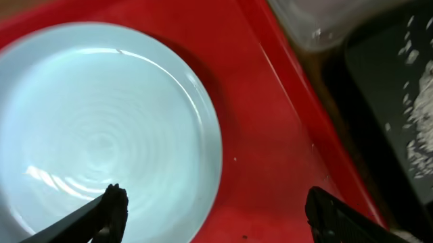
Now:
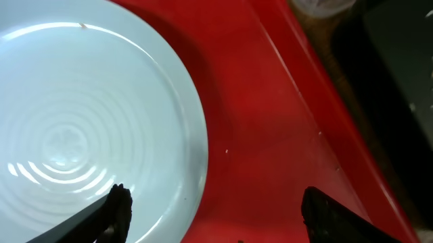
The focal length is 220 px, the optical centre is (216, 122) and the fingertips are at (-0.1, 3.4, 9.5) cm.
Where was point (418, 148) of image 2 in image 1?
[388, 159]
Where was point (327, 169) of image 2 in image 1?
[318, 175]
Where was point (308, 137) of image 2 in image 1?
[302, 148]
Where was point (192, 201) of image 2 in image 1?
[206, 200]
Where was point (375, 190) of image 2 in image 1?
[357, 193]
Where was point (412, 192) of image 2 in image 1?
[386, 195]
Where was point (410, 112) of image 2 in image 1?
[382, 131]
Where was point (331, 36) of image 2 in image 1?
[322, 67]
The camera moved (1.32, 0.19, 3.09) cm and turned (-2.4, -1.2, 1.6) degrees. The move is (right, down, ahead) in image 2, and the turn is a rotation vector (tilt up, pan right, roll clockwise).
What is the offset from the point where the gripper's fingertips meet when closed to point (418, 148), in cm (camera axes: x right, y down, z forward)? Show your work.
Same point in image 1: (388, 159)
Lens distortion: small
With the camera's turn undone = (388, 159) rotated by (2.4, 1.2, -1.6) degrees = (395, 145)
Shift in x = 395 − 418 = -23 px
Pixels from centre = 395 − 216 = 179 px
Depth = (focal length × move right − pixels from centre × move ahead) ÷ shift = (220 × 1.32 − 179 × 3.09) ÷ (-23) = (290.4 − 553.11) ÷ (-23) = -262.71 ÷ (-23) = 11.4 cm
Right of the camera = (x − centre x) × depth ÷ focal length = (418 − 216) × 11.4 ÷ 220 = 10.5 cm
Down from the camera = (y − centre y) × depth ÷ focal length = (148 − 122) × 11.4 ÷ 220 = 1.3 cm
From the fingertips = (right, down, depth) − fingertips = (10.5, 1.3, 11.4) − (-0.1, 3.4, 9.5) = (10.6, -2.1, 1.9) cm
Would the fingertips close on that exact spot? no
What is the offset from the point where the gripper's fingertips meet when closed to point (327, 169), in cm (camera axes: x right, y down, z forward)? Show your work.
Same point in image 1: (318, 175)
Lens distortion: small
With the camera's turn undone = (318, 175) rotated by (2.4, 1.2, -1.6) degrees = (324, 163)
Shift in y = 163 − 169 = -6 px, too small to triangulate
Depth ≈ 15.7 cm
Right of the camera = (x − centre x) × depth ÷ focal length = (327 − 216) × 15.7 ÷ 220 = 7.9 cm
Down from the camera = (y − centre y) × depth ÷ focal length = (169 − 122) × 15.7 ÷ 220 = 3.4 cm
From the fingertips = (right, down, depth) − fingertips = (7.9, 3.4, 15.7) − (-0.1, 3.4, 9.5) = (8.0, 0.0, 6.2) cm
Would the fingertips close on that exact spot? no
